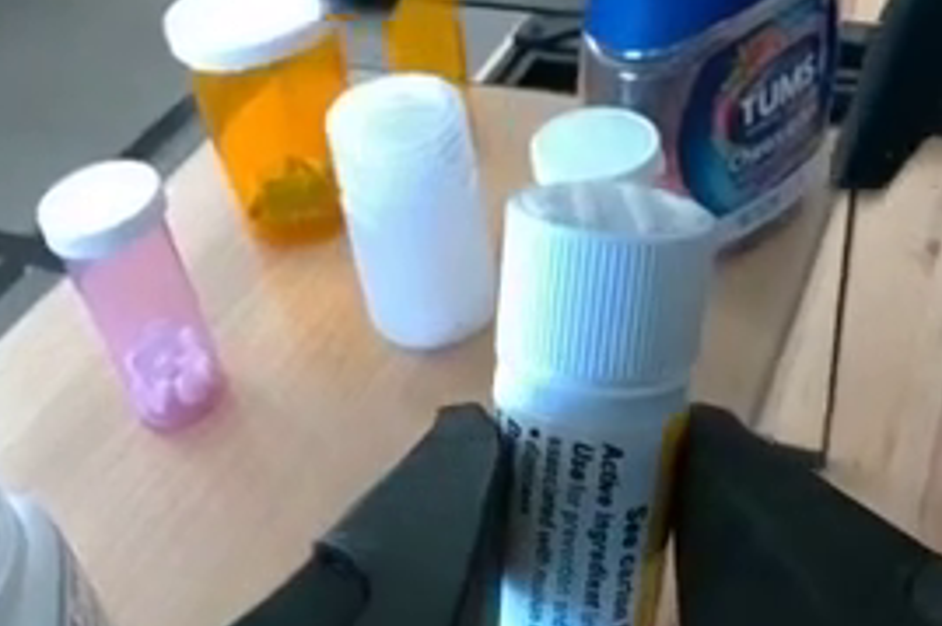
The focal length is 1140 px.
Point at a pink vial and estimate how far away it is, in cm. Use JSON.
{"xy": [99, 211], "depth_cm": 24.1}
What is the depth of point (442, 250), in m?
0.266
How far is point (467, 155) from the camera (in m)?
0.256
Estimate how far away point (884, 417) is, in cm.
44.0
